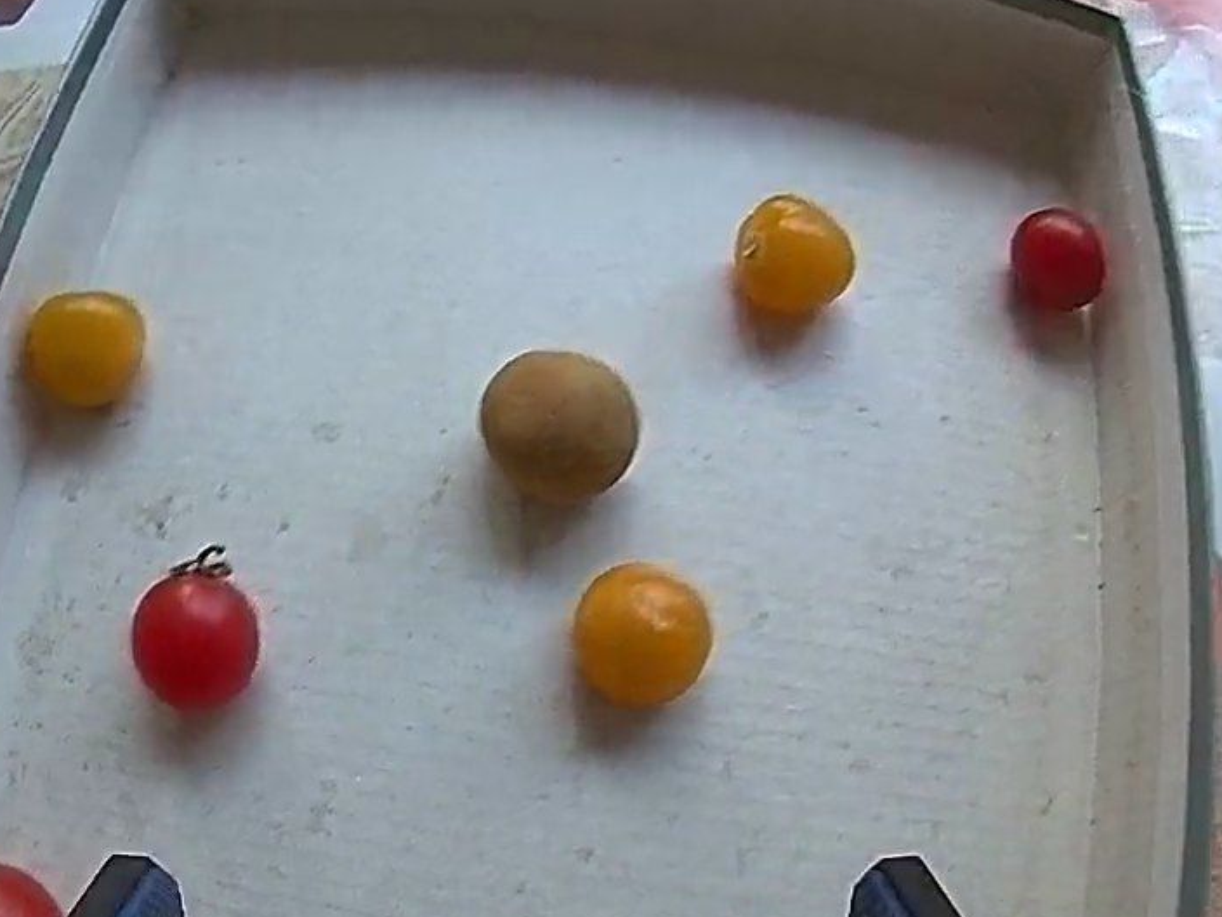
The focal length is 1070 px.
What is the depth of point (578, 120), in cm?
20.2
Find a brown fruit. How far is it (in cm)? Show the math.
Location: (556, 414)
Opposite edges: (525, 353), (596, 494)
Size in the image = sqrt((596 - 525)^2 + (494 - 353)^2) = 158 px
Real size ≈ 2.5 cm
Distance from the camera = focal length * real size / size in the image = 1070 * 2.5 / 158 = 16.9 cm
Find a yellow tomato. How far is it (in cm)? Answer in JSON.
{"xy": [84, 343], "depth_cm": 17.5}
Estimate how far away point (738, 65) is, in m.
0.205
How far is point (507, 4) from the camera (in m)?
0.204
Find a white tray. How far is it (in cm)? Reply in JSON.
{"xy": [374, 148], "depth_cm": 20.2}
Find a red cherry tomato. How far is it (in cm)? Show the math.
Location: (200, 633)
Opposite edges: (163, 579), (228, 700)
Size in the image = sqrt((228 - 163)^2 + (700 - 579)^2) = 137 px
Real size ≈ 2.1 cm
Distance from the camera = focal length * real size / size in the image = 1070 * 2.1 / 137 = 16.4 cm
